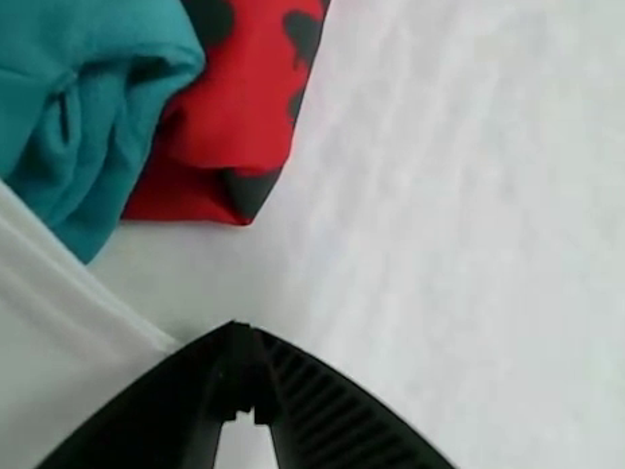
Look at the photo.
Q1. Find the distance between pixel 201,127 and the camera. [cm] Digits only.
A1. 11.3

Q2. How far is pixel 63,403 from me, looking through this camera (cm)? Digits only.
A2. 12.7

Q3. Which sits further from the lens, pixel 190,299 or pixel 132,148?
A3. pixel 190,299

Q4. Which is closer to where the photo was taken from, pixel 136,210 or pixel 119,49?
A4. pixel 119,49

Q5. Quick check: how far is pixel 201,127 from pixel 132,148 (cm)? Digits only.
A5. 1.3

